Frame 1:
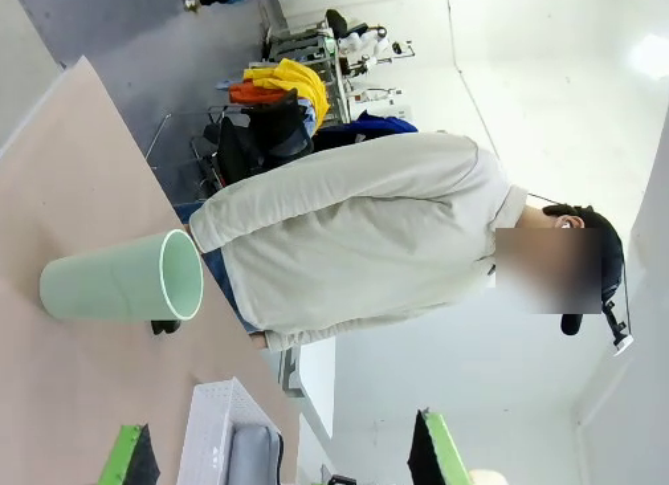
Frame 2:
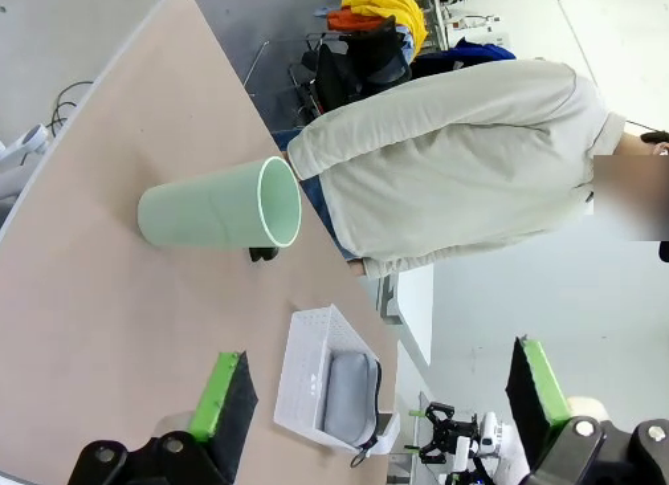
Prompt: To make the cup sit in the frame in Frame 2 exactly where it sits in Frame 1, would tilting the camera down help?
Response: no

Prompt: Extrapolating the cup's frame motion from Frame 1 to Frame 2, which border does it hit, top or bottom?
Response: top

